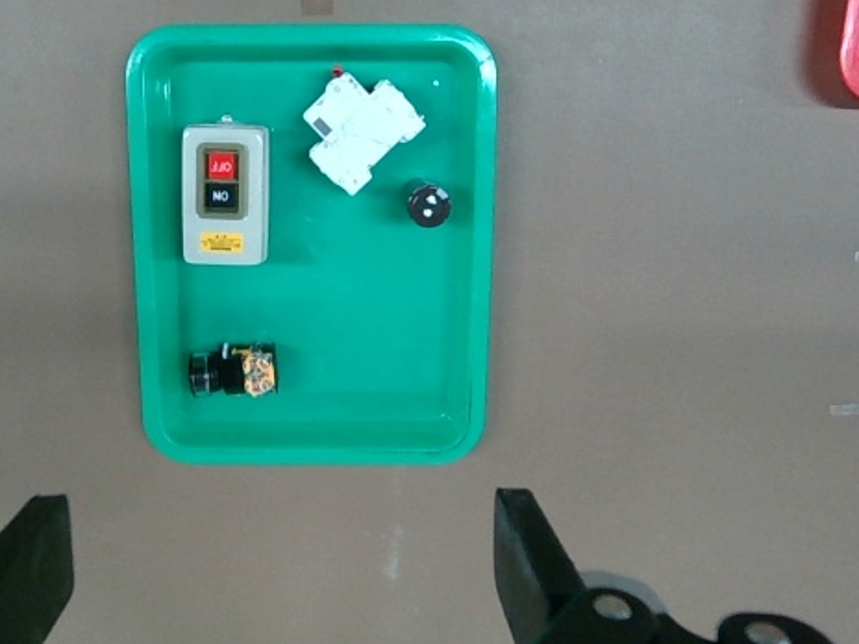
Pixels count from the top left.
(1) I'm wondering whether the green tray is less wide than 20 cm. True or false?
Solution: False
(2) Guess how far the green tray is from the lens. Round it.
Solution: The green tray is at a depth of 56 cm.
